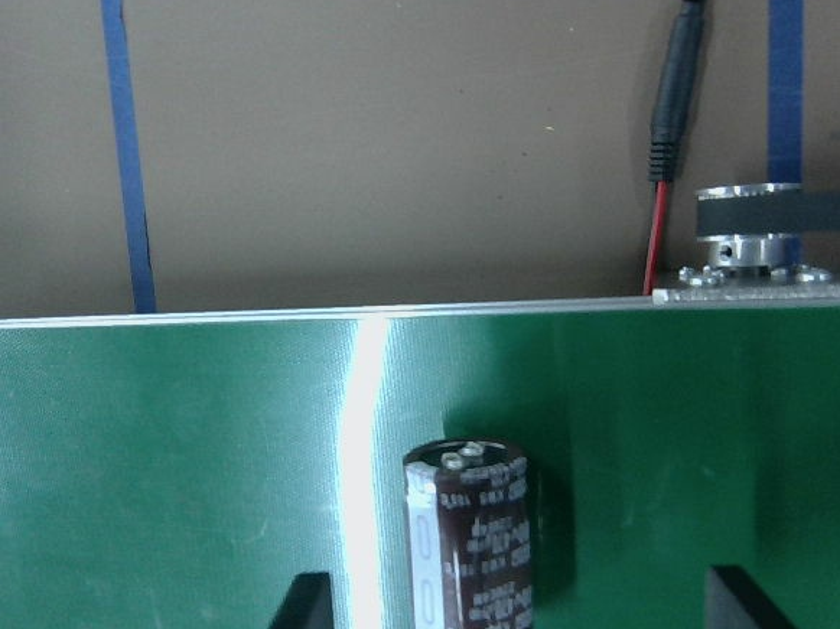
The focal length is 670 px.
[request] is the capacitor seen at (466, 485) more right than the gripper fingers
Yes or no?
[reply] no
